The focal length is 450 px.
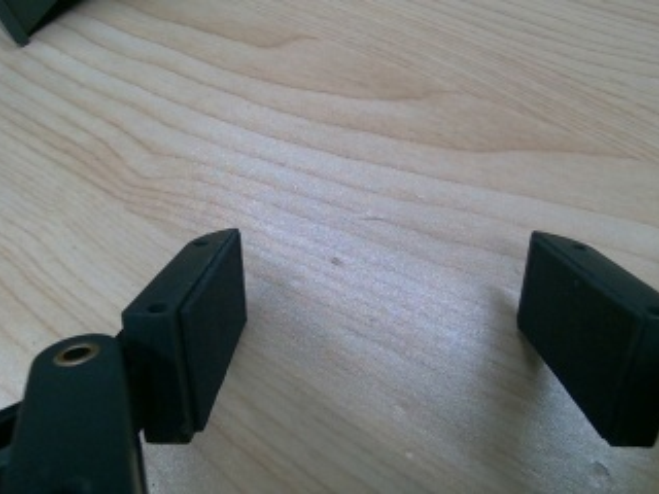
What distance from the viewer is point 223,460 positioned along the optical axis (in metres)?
0.091

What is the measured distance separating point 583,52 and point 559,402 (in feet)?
0.390

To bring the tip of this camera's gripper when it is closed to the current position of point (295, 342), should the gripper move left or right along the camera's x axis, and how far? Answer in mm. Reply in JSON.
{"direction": "left", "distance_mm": 21}

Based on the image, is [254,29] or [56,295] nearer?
[56,295]

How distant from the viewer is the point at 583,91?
0.139 metres

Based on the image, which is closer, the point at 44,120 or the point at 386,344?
the point at 386,344

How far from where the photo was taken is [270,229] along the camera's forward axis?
0.117m

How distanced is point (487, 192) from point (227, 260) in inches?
2.95

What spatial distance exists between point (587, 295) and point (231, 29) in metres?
0.142

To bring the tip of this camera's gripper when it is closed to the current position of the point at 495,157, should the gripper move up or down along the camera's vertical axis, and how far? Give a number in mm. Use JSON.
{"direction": "up", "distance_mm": 32}

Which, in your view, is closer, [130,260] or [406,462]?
[406,462]

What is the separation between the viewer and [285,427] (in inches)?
3.70

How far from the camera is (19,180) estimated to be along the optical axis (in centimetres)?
12.8

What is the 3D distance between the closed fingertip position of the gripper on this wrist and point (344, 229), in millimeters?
15

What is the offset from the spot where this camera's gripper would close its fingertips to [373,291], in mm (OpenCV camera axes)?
(-3, 4, -4)

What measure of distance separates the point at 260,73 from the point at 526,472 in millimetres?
133

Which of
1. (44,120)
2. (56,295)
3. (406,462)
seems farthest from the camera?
(44,120)

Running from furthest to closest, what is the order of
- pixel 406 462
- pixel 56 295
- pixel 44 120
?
pixel 44 120 > pixel 56 295 > pixel 406 462

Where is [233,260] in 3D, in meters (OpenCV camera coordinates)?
(-0.018, 0.003, 0.086)

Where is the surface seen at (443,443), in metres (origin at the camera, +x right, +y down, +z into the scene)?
(0.024, 0.041, 0.091)

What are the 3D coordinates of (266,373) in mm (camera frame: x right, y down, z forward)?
(-14, 28, 99)

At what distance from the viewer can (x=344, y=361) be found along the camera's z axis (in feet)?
0.329

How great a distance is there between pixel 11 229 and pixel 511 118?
144 mm

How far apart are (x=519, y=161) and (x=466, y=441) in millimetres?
78

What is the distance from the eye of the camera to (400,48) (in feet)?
0.493

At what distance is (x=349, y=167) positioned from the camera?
0.415 ft

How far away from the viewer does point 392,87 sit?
0.463 feet
